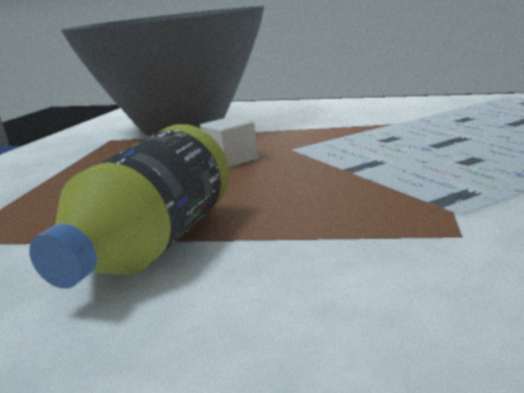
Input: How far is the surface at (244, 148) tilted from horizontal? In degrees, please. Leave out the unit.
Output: 90
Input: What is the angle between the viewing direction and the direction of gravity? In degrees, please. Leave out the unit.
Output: 70
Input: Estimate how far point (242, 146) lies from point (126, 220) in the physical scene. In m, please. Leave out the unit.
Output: 0.223
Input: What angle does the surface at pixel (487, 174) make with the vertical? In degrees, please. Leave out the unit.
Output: 90
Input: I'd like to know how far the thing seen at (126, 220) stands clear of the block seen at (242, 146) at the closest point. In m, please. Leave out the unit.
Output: 0.092
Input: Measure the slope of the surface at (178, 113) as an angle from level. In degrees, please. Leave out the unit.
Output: 60
